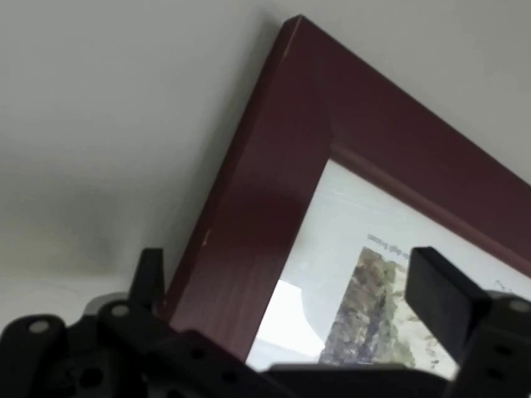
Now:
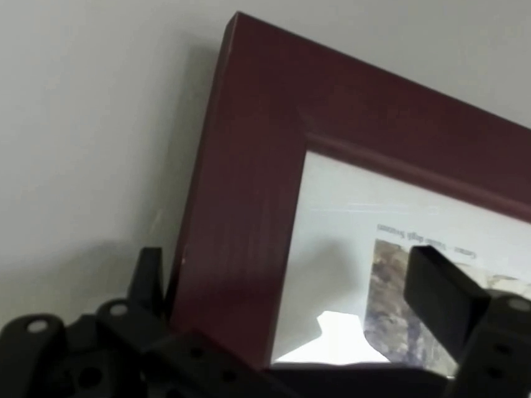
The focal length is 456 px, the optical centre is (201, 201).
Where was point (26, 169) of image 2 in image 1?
[160, 119]
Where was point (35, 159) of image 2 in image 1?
[170, 112]
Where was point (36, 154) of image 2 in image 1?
[173, 107]
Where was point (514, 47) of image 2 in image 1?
out of view
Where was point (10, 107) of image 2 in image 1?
[161, 56]
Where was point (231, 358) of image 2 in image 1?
on the gripper
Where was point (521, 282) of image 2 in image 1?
hidden
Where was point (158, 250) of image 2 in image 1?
on the gripper
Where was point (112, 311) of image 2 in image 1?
on the gripper
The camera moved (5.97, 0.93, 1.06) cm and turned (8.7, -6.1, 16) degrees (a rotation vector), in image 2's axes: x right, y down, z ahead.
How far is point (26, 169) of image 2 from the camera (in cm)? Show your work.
In image 1: (160, 119)
Lens distortion: small
Without the rotation = (160, 119) rotated by (-8.7, 6.1, -16) degrees = (197, 196)
Shift in x = 197 - 26 = 171 px
Pixels from centre = 197 - 201 = -4 px
Depth = (focal length * move right - pixels from centre * move ahead) / shift = (456 * 5.97 - (-4) * 1.06) / 171 = (2722.32 - (-4.24)) / 171 = 2726.56 / 171 = 15.9 cm
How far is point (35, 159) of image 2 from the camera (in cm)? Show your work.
In image 1: (170, 112)
Lens distortion: small
Without the rotation = (170, 112) rotated by (-8.7, 6.1, -16) degrees = (205, 187)
Shift in x = 205 - 35 = 170 px
Pixels from centre = 205 - 201 = 4 px
Depth = (focal length * move right - pixels from centre * move ahead) / shift = (456 * 5.97 - 4 * 1.06) / 170 = (2722.32 - 4.24) / 170 = 2718.08 / 170 = 16.0 cm
